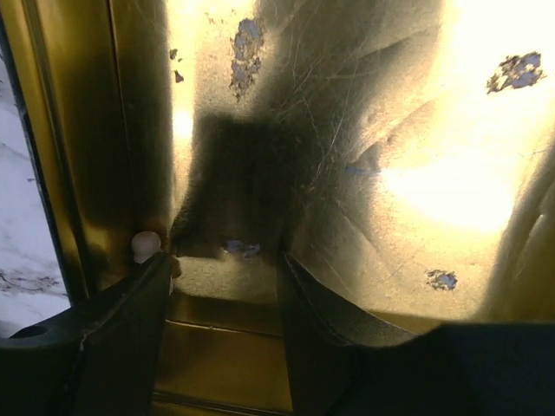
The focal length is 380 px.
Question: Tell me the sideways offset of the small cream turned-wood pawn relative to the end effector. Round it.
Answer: Left 1 inch

